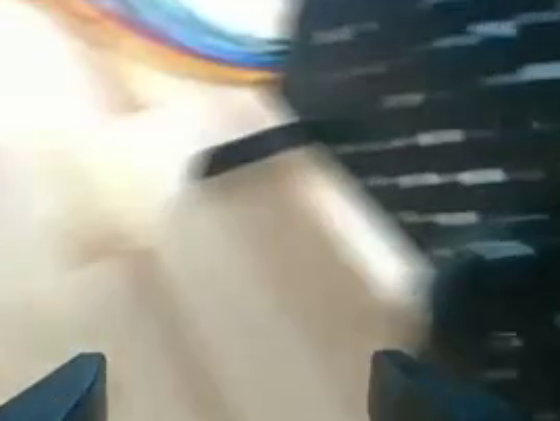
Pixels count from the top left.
Need depth of the point at x=313, y=397 from the camera. Report lengths in mm. No need to be exact. Answer in a sentence.
=> The distance from the camera to the point at x=313, y=397 comes out to 301 millimetres.
Looking at this photo, would you say the point at x=486, y=23 is nearer to the camera than the point at x=400, y=249?
=> yes
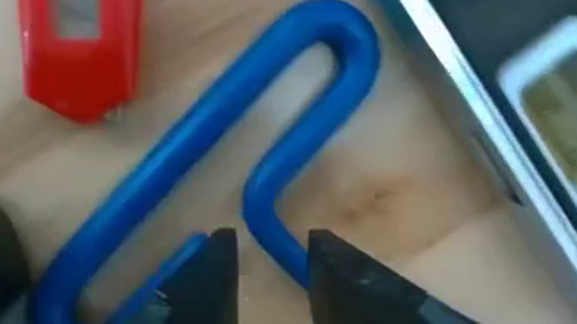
Need depth of the point at x=286, y=150 from the camera. Report lengths in mm. No need to be exact. Answer in a sentence.
=> The distance from the camera to the point at x=286, y=150 comes out to 116 millimetres.
